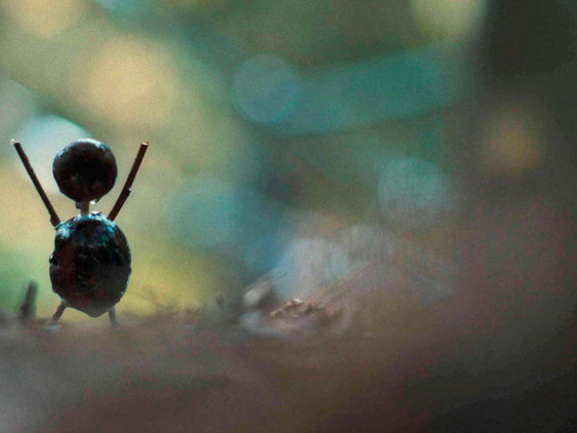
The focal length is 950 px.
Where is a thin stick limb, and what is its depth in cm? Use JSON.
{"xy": [37, 184], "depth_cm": 19.7}
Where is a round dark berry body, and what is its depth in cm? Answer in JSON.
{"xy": [90, 264], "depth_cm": 18.6}
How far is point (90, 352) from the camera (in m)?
0.120
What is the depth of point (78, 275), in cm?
18.7
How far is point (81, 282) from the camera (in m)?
0.187
